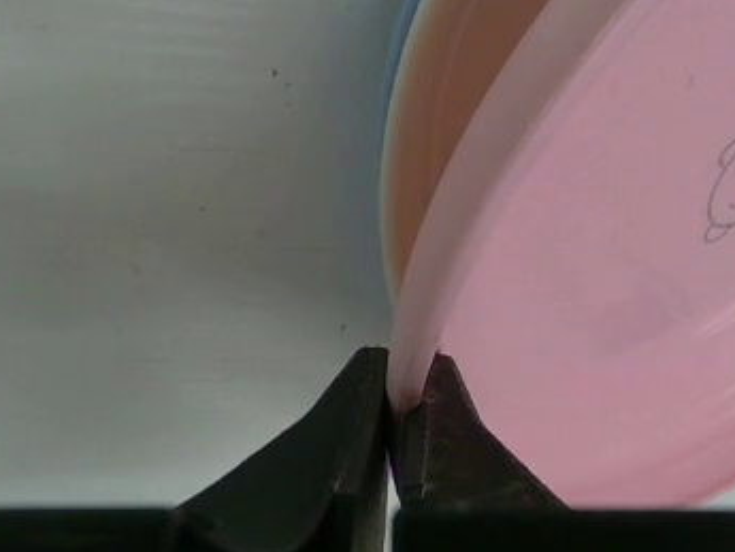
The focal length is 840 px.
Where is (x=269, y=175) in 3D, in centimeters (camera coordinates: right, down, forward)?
(-2.3, -2.4, 20.0)

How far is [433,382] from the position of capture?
0.124 meters

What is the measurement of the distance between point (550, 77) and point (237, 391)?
0.158m

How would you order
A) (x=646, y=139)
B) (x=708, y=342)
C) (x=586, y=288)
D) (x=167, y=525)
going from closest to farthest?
1. (x=167, y=525)
2. (x=646, y=139)
3. (x=586, y=288)
4. (x=708, y=342)

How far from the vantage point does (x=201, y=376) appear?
22.3 cm

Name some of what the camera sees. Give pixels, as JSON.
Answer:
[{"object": "cream plate", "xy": [474, 79]}]

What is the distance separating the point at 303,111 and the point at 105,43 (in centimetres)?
4.4

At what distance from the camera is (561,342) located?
0.172 metres

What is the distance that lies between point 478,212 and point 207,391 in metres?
0.145

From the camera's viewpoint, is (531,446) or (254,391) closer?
(531,446)

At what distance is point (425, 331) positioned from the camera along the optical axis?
0.113m

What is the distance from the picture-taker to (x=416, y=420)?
109 mm

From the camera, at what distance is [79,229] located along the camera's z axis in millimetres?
195

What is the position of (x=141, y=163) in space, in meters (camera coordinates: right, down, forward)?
(-0.050, -0.025, 0.191)

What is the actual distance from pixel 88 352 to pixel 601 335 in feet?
0.406

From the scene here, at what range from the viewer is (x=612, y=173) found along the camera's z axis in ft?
0.470

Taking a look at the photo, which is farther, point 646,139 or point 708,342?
point 708,342

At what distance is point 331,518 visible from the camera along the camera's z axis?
0.255 ft
